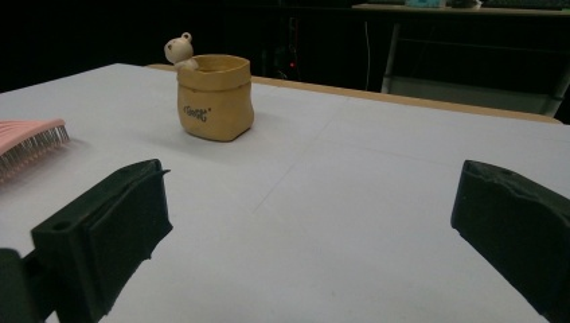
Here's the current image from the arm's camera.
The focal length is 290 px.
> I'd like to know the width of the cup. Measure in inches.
Looks like 3.1 in.
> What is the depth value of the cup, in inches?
It's about 11.5 in away.
